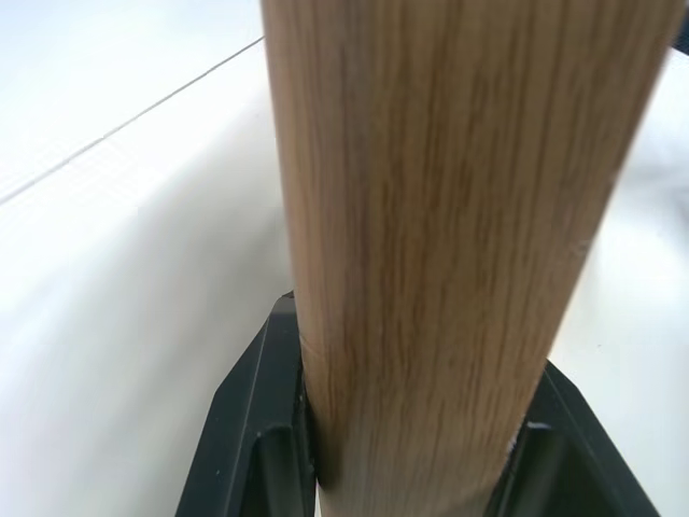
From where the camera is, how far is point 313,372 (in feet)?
0.195

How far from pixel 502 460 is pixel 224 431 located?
4.0 centimetres

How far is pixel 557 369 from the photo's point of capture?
6.9 cm

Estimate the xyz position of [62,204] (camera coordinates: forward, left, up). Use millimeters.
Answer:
(199, 133, 26)

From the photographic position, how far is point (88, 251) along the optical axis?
0.614 ft

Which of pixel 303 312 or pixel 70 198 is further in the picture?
pixel 70 198

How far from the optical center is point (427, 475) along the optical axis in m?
0.061

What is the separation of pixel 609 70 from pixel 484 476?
56 millimetres

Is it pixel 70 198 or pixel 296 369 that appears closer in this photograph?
pixel 296 369

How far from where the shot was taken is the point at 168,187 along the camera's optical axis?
21.9 centimetres

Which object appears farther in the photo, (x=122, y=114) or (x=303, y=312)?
(x=122, y=114)

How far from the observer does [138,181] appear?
0.217 m

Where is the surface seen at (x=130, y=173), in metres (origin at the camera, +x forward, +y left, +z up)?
(0.218, 0.110, 0.045)

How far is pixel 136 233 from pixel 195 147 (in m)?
0.066

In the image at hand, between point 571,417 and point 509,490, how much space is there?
1.5 centimetres

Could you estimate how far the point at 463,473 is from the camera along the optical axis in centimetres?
6.1

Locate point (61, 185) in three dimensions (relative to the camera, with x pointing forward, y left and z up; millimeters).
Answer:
(204, 137, 36)

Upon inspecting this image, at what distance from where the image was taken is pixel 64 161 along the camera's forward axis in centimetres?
21.2

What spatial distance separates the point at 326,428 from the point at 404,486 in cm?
1.4

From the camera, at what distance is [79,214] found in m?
0.197
